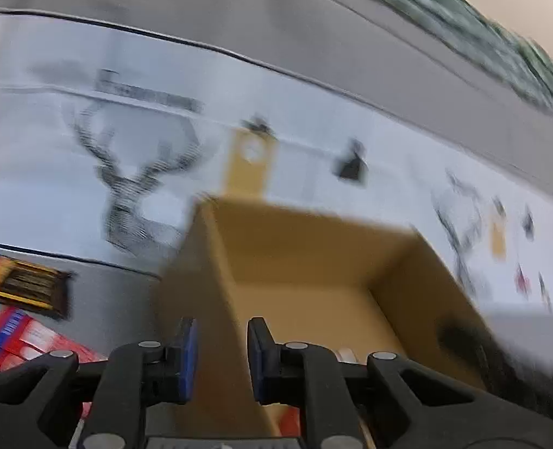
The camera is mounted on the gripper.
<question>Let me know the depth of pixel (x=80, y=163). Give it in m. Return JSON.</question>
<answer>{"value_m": 0.439}</answer>
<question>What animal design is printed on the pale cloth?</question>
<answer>Antlered deer heads</answer>
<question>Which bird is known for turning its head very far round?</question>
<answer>The owl</answer>
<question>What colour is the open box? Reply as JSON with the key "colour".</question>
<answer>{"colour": "brown"}</answer>
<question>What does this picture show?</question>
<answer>A dark gripper is in front of an open cardboard box, with colourful packets to the left and a pale printed cloth behind.</answer>
